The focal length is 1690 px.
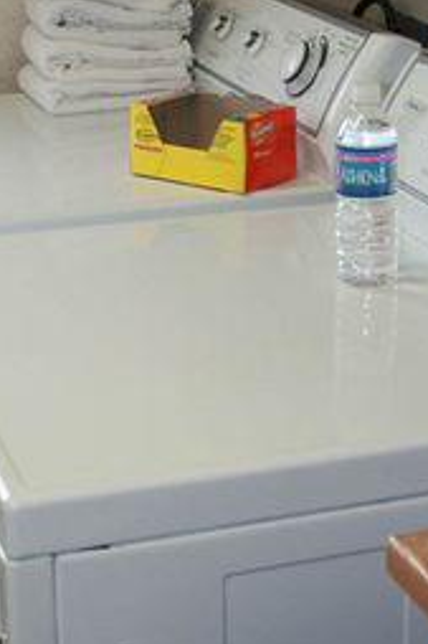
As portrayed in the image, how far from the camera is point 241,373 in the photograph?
1655mm

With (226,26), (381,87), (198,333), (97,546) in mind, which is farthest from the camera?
(226,26)

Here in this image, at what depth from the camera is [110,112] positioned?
106 inches

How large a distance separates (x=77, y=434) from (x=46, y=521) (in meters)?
0.13

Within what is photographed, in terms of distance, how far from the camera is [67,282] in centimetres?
192

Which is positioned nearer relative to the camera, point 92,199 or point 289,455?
point 289,455

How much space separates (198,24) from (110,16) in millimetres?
214

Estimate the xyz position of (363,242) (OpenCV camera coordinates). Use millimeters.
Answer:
(168, -89, 1893)

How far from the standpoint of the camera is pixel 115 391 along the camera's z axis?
1.62 m

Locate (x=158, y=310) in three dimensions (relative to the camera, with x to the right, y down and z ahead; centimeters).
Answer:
(-6, -1, 183)

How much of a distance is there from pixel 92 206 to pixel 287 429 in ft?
2.37

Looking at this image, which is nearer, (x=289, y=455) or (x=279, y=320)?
(x=289, y=455)

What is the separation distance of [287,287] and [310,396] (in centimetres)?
31

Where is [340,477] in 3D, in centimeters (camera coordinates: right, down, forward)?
(11, 13, 147)

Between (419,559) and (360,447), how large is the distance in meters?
0.28

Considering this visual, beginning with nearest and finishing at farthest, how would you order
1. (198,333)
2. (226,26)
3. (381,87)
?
1. (198,333)
2. (381,87)
3. (226,26)

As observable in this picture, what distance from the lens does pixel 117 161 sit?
240 cm

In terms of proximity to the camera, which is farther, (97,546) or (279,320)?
(279,320)

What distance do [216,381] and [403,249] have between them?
46 cm

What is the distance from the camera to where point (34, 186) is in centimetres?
228

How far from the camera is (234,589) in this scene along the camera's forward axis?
148 cm

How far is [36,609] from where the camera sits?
4.73 feet

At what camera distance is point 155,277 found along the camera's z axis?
1.93 meters
